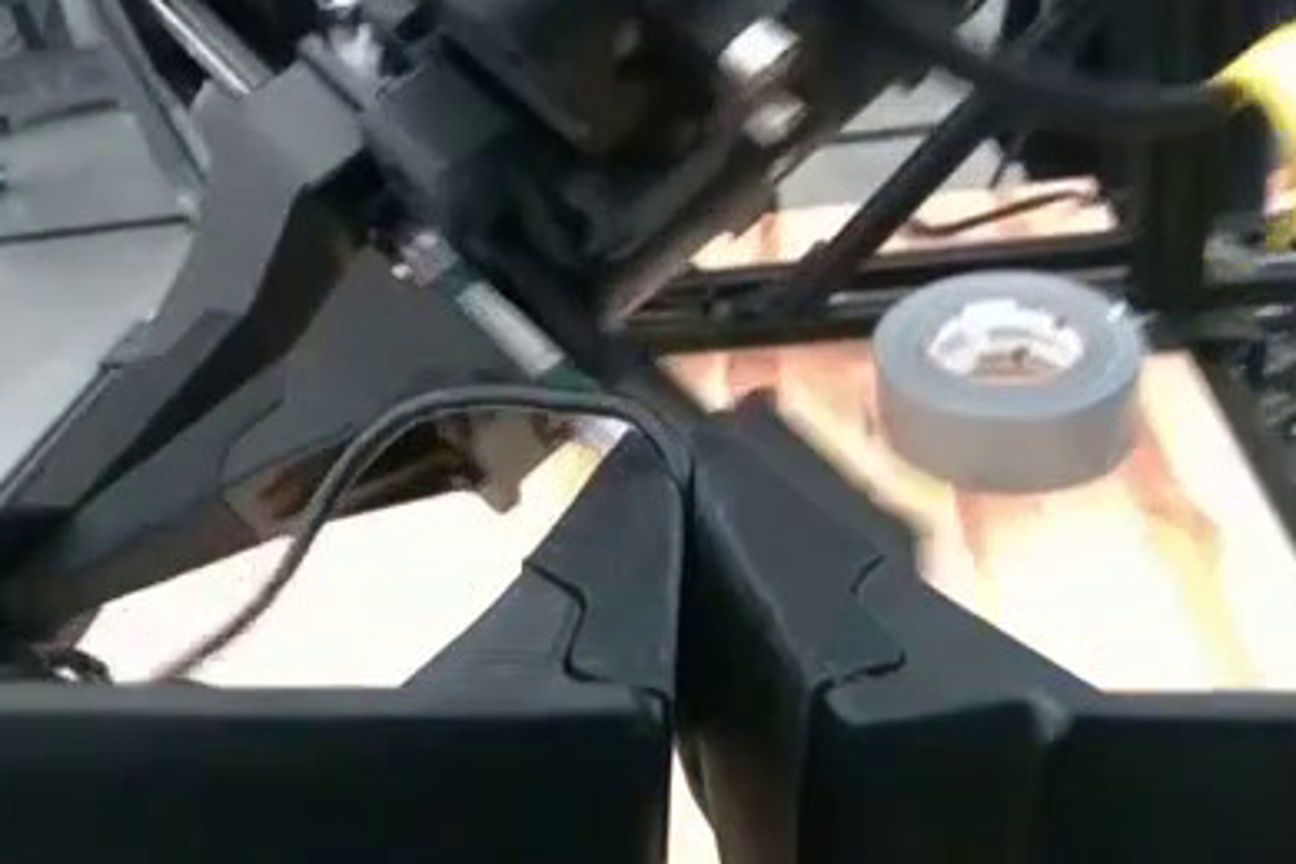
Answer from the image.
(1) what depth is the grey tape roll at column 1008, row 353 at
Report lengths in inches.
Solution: 23 in
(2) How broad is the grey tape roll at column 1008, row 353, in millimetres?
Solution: 124 mm
